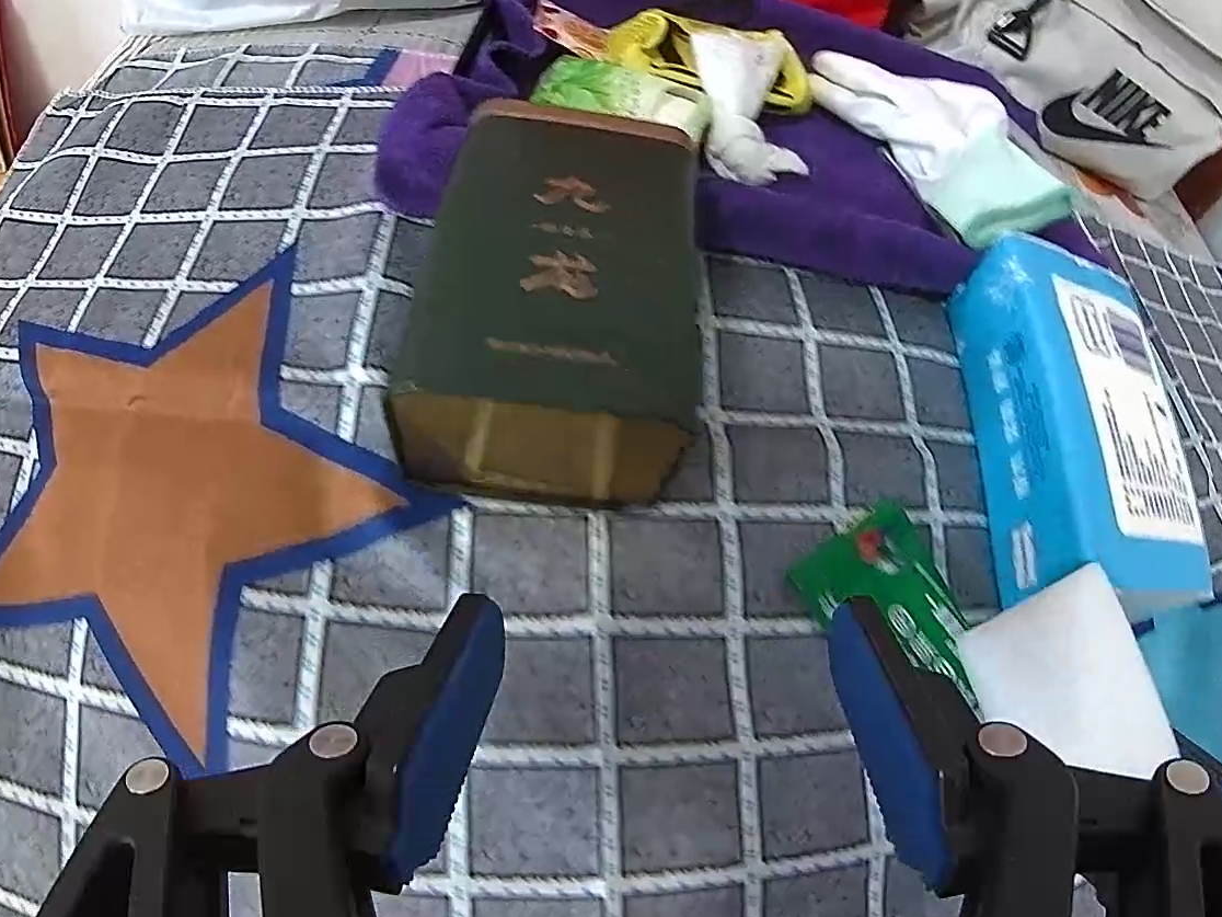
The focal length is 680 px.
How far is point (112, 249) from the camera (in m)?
0.20
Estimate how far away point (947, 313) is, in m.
0.29
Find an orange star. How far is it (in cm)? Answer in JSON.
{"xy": [163, 486], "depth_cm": 17.3}
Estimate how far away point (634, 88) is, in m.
0.27
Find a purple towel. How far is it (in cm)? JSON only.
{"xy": [787, 202], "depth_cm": 25.2}
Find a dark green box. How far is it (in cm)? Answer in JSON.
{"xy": [557, 300], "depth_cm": 16.9}
